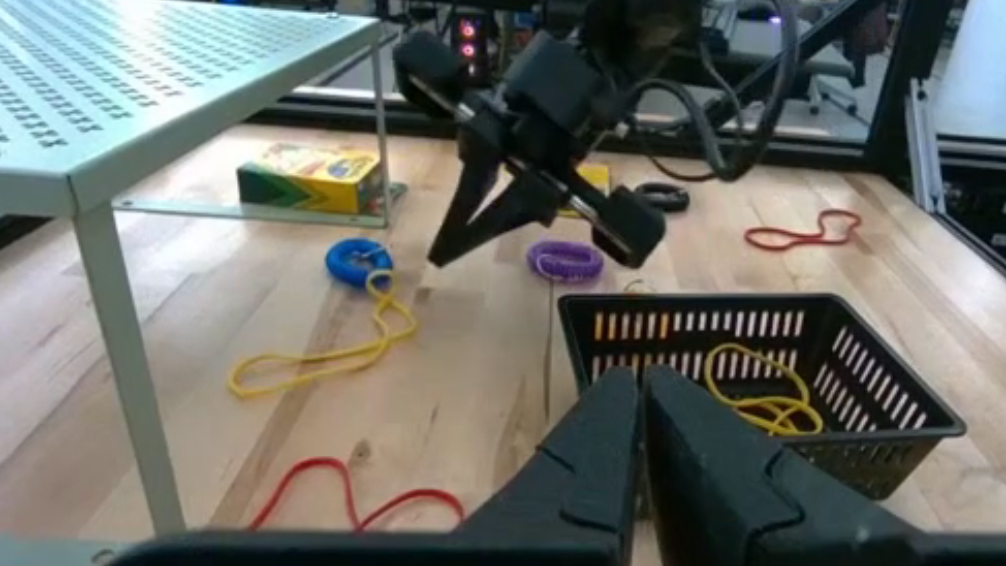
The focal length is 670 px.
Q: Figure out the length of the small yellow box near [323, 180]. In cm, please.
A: 11.2 cm
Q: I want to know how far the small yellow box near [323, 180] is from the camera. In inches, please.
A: 20.8 in
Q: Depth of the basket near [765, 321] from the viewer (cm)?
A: 36.7 cm
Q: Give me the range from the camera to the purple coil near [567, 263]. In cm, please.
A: 47.8 cm
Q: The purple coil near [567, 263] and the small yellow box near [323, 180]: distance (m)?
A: 0.211 m
